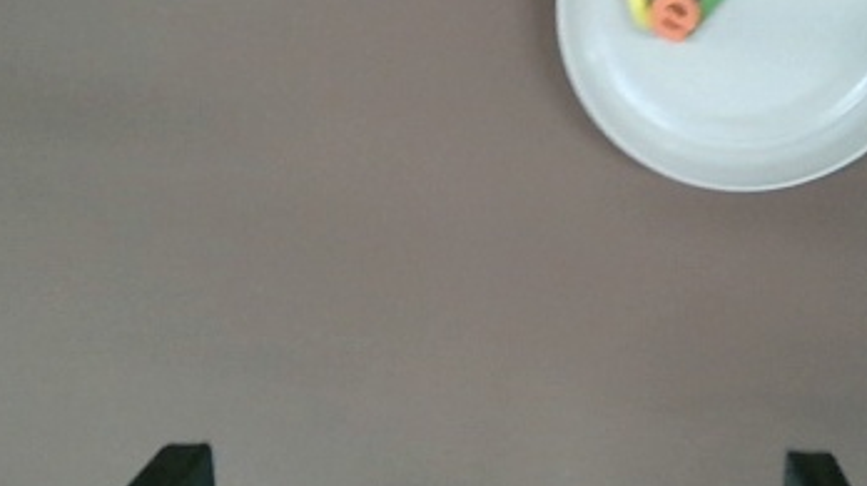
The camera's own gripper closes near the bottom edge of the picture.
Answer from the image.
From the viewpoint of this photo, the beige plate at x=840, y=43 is 51 centimetres away.
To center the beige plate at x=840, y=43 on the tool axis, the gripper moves 16 centimetres right and 6 centimetres up.
